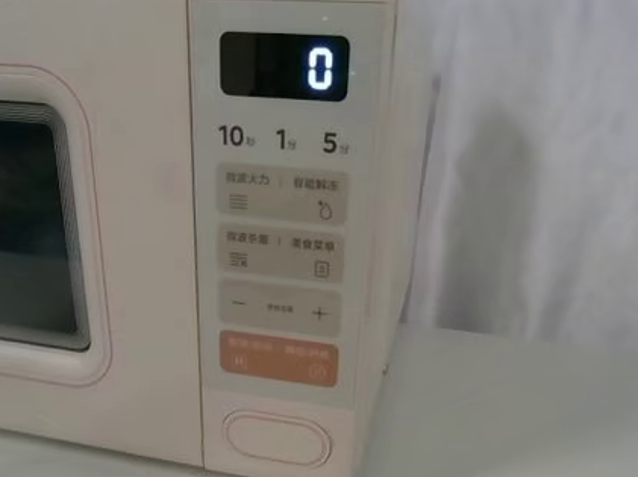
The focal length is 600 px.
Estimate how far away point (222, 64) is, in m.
0.239
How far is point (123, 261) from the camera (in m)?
0.286
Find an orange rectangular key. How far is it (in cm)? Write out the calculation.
Position in the image: (278, 358)
Edges: (219, 351), (337, 366)
Span in pixels = sqrt((337 - 219)^2 + (366 - 351)^2) = 119 px
Real span ≈ 5.8 cm
Depth = focal length * real span / span in pixels = 600 * 5.8 / 119 = 29.2 cm
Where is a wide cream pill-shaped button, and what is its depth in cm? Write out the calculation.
Position in the image: (278, 436)
Edges: (223, 431), (330, 446)
Span in pixels = sqrt((330 - 223)^2 + (446 - 431)^2) = 108 px
Real span ≈ 5.6 cm
Depth = focal length * real span / span in pixels = 600 * 5.6 / 108 = 31.1 cm
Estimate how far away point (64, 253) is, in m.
0.297
